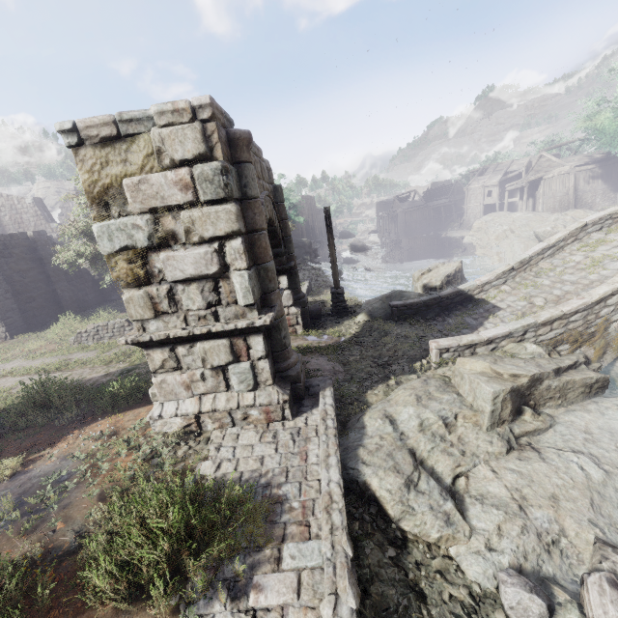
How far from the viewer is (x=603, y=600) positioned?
3678mm

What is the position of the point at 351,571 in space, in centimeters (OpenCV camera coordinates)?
(49, 308, 362)

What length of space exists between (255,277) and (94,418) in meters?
5.55

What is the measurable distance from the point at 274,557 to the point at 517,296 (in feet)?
36.1

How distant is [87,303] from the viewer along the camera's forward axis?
81.5 ft

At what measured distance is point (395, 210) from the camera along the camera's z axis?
70.5 meters

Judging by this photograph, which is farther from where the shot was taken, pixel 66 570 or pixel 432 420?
pixel 432 420

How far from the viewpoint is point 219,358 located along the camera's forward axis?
20.5 ft

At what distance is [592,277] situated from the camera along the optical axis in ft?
31.5

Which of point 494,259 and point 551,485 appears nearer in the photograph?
point 551,485

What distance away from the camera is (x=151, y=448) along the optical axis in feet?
20.1

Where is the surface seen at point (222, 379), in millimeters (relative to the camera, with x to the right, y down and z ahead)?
(-1817, 1472, 6496)

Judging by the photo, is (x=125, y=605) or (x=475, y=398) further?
(x=475, y=398)

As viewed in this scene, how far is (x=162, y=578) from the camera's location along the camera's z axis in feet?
11.8

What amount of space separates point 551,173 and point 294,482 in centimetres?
4893

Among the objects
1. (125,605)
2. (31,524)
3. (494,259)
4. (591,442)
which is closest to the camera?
(125,605)

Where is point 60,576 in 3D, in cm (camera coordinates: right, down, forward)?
(-319, 344, 396)

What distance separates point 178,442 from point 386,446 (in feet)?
13.7

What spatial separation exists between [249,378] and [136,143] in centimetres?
466

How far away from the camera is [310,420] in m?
6.45

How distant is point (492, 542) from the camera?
4371mm

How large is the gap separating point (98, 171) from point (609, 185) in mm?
49555

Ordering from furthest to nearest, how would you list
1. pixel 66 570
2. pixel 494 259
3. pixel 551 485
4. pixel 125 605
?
pixel 494 259 → pixel 551 485 → pixel 66 570 → pixel 125 605
